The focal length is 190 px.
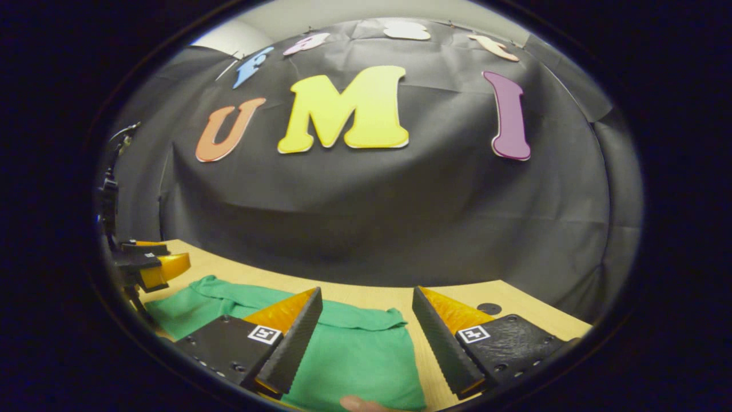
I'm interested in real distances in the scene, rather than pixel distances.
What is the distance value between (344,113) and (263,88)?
42.7cm

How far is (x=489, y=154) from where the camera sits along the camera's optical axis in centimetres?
34.1

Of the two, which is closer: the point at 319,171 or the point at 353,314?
the point at 353,314

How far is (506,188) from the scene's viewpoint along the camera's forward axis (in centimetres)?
34.4

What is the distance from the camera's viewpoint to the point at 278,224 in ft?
1.375

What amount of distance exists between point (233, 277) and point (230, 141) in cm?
48.1

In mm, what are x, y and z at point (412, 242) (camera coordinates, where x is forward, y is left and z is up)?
(397, -101, -81)

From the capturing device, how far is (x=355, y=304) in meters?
0.306

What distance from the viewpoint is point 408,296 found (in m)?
0.345

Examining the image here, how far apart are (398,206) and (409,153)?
13.5 centimetres

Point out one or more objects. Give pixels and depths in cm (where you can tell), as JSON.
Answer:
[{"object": "pale wall", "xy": [343, 11]}, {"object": "dark round cap", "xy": [490, 308], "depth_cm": 25.5}]

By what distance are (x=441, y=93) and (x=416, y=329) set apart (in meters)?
0.582

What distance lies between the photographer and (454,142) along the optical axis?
0.351 metres

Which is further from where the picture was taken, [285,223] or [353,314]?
[285,223]

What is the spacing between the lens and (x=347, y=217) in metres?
0.404

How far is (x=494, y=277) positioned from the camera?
36.9 centimetres

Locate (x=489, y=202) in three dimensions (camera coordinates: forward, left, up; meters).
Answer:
(0.359, -0.286, 0.024)

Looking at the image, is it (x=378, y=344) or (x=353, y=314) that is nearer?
(x=378, y=344)
